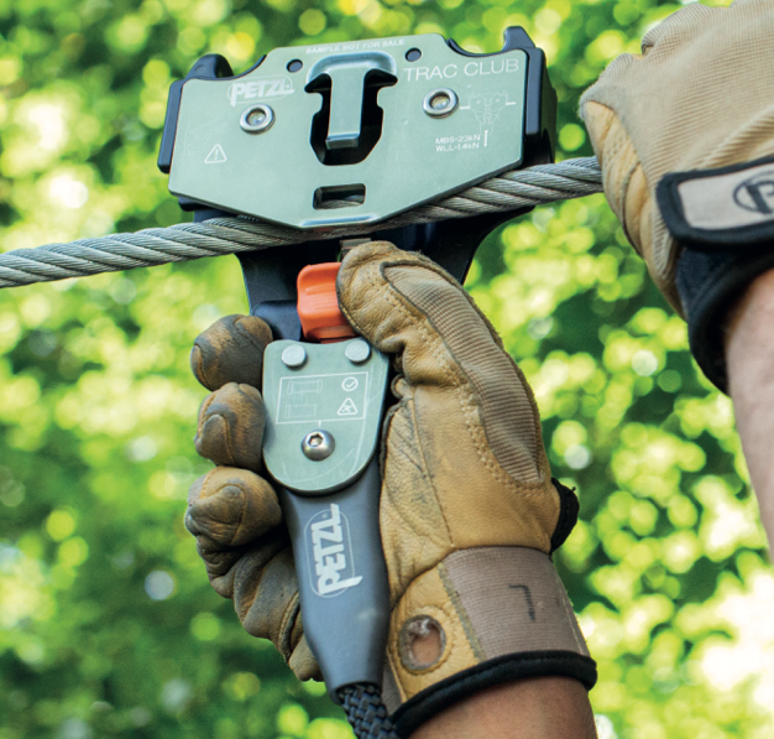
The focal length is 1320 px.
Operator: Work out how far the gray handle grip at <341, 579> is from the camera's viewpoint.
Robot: From where the picture was taken, the gray handle grip at <341, 579> is about 478 mm away.
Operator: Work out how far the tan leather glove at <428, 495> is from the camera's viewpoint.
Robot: From where the picture was taken, the tan leather glove at <428, 495> is about 486 mm away.
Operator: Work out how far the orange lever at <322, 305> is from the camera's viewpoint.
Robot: From where the picture was taken, the orange lever at <322, 305> is about 527 mm away.
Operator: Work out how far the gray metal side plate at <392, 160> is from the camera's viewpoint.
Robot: From where the picture was taken, the gray metal side plate at <392, 160> is about 549 mm away.
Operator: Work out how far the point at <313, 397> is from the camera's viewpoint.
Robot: From where the picture was taken, the point at <313, 397> is about 515 mm away.
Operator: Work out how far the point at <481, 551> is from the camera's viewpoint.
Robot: From where the picture was taken, the point at <481, 551> is about 478 mm away.
